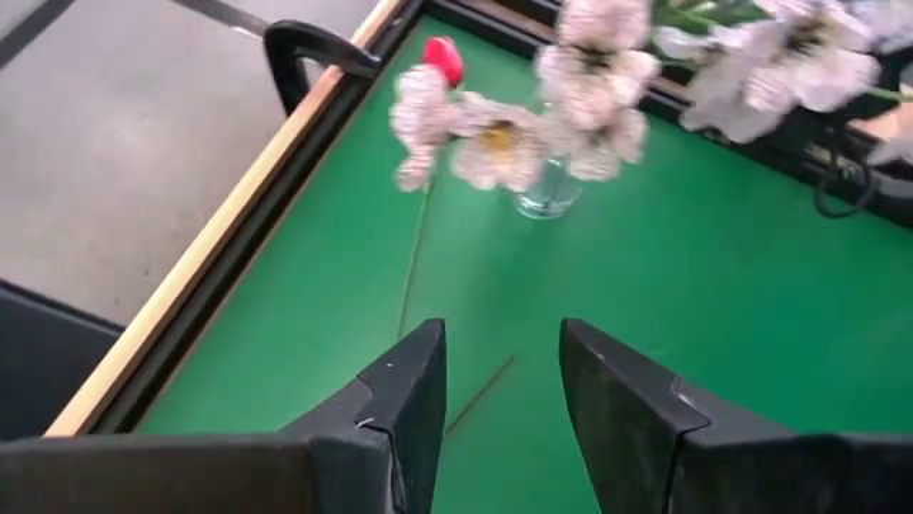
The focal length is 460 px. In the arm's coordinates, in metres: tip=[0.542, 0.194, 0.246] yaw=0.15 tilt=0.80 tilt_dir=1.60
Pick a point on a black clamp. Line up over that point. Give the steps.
Black clamp: pixel (308, 43)
Where the gripper would land: (436, 432)
Error right in the picture ≈ -0.117 m
Error up in the picture ≈ 0.299 m
Picture right, in the arm's axes = (cos(yaw), sin(yaw)) = (cos(0.15), sin(0.15)) = (0.989, 0.149)
Picture up, in the arm's axes = (-sin(yaw), cos(yaw)) = (-0.149, 0.989)
Move = error right × picture right + error up × picture up = -0.117 × (0.989, 0.149) + 0.299 × (-0.149, 0.989) = (-0.160, 0.278) m
Goal = tip + move = (0.542, 0.194) + (-0.160, 0.278) = (0.382, 0.472) m
Distance to move = √((-0.160)² + 0.278²) = 0.321 m
Lined up before moving (within 0.02 m)? 0.321 ≥ 0.02, so no
